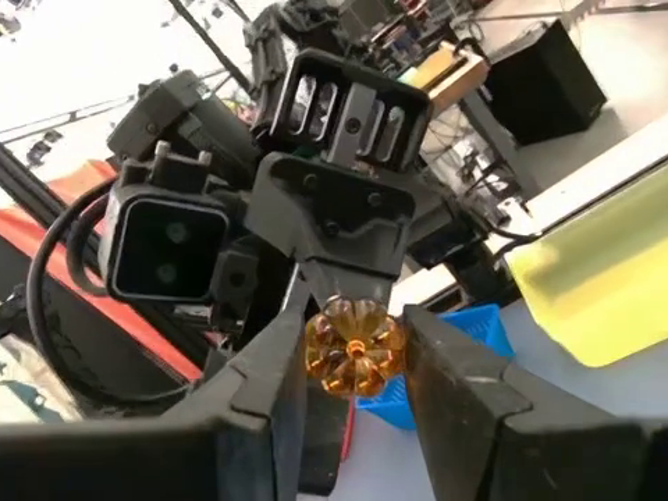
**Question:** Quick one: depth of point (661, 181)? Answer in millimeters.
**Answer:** 432 mm

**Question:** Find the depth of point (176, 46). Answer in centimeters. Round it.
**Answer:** 359 cm

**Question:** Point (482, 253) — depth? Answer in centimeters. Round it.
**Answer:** 53 cm

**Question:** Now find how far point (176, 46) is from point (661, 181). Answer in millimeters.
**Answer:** 3888 mm

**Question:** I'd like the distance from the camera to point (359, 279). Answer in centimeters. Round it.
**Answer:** 14 cm

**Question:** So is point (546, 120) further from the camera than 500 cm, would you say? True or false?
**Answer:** false

